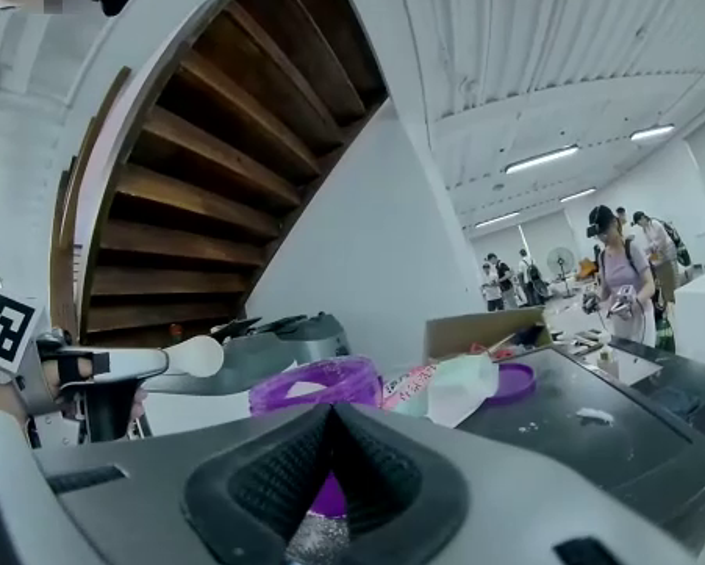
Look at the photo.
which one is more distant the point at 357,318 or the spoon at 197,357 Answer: point at 357,318
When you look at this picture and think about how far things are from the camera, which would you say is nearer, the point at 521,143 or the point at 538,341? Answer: point at 538,341
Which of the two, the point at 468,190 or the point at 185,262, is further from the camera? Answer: point at 468,190
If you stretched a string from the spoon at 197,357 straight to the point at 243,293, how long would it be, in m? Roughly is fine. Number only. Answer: 1.8
